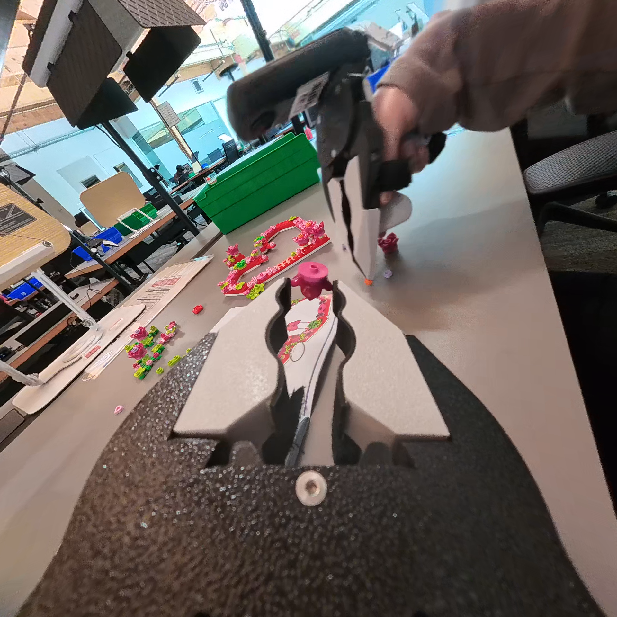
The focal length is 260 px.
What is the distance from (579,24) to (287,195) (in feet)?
1.634

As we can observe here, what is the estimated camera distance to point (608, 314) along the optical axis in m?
0.244

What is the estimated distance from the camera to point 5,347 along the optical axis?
125.7cm

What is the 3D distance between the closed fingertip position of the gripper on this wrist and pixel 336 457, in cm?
10.3

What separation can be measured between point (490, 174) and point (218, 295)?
1.255 ft

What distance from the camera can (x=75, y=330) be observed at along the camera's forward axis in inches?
55.85

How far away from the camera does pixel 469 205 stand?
0.890 ft

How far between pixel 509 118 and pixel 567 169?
11.1cm

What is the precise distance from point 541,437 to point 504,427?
0.013m

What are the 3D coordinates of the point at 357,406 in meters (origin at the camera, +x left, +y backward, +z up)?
(-0.013, -0.069, -0.026)

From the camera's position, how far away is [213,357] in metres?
0.084

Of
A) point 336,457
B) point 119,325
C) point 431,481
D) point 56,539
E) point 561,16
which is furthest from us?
point 119,325

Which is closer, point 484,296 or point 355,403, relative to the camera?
point 355,403

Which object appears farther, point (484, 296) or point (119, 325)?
point (119, 325)

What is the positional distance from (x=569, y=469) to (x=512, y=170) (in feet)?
0.978

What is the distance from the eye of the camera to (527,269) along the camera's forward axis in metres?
0.184

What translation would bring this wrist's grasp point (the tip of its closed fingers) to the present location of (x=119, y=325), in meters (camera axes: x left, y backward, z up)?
(0.352, -0.330, -0.047)

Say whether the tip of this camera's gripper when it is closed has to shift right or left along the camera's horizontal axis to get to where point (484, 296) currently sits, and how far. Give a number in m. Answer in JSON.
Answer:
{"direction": "right", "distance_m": 0.125}

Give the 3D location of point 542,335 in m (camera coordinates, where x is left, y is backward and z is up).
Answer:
(-0.134, -0.148, -0.015)

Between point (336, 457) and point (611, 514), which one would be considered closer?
point (611, 514)

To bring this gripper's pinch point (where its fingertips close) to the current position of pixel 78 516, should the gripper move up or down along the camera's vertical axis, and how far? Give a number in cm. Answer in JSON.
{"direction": "down", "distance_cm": 5.4}

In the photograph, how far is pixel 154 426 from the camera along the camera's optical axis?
0.064 m

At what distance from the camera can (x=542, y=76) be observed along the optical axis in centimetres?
19.1

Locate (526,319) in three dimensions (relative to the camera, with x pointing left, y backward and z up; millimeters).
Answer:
(-133, -158, -7)

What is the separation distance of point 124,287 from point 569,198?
2.111m

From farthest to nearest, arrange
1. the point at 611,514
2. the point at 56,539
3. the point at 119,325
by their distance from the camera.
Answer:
the point at 119,325, the point at 56,539, the point at 611,514

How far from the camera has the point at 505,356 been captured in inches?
5.85
